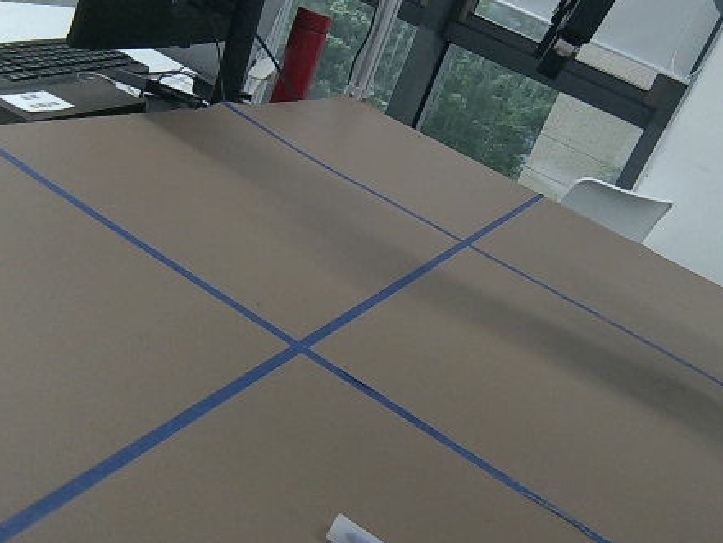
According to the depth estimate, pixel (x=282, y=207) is 837 mm from the camera.
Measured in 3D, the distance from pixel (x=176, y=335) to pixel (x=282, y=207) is 305 mm.
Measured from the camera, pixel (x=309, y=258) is 750 mm away.
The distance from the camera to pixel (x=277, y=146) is 1006 mm.
